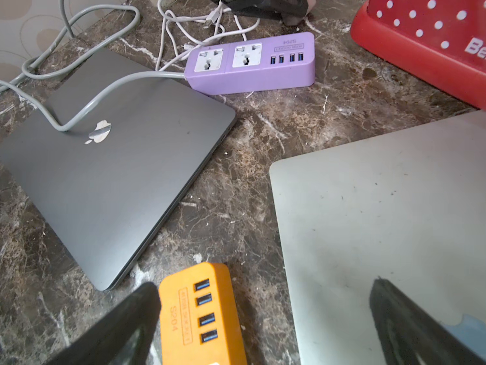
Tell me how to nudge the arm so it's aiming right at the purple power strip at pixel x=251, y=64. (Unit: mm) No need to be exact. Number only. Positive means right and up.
-18, 75
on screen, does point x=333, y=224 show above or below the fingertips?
above
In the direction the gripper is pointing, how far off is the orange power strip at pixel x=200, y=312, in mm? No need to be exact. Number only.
36
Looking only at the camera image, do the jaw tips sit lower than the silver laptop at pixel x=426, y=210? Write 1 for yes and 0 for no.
1
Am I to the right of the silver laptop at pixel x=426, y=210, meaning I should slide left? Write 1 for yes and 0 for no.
0
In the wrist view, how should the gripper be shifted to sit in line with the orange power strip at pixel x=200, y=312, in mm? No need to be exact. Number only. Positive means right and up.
-48, -72
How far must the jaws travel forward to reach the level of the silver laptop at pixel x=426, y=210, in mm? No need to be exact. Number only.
78
